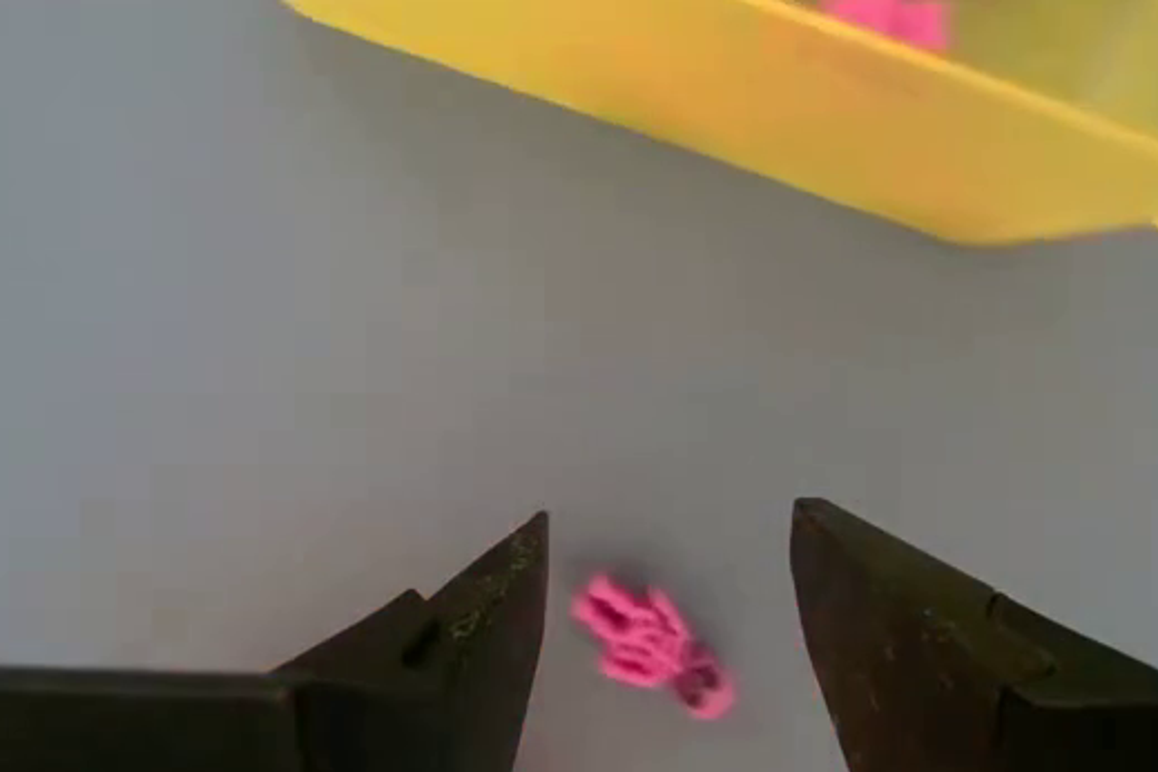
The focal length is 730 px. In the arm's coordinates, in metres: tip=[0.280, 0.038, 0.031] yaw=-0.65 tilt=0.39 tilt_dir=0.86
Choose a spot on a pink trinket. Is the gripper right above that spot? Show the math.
Pink trinket: at (650, 641)
Going straight down, the gripper lands at: (631, 509)
Gap right in the image ≈ 0.002 m
Gap up in the image ≈ -0.025 m
Image right, in the arm's axes = (cos(yaw), sin(yaw)) = (cos(-0.65), sin(-0.65)) = (0.796, -0.605)
Image up, in the arm's axes = (-sin(yaw), cos(yaw)) = (0.605, 0.796)
Move = gap right × image right + gap up × image up = 0.002 × (0.796, -0.605) + (-0.025) × (0.605, 0.796) = (-0.014, -0.021) m
Goal = tip + move = (0.280, 0.038) + (-0.014, -0.021) = (0.266, 0.017) m
Distance to move = √((-0.014)² + (-0.021)²) = 0.025 m
Lined up (within 0.02 m)? 0.025 ≥ 0.02, so no
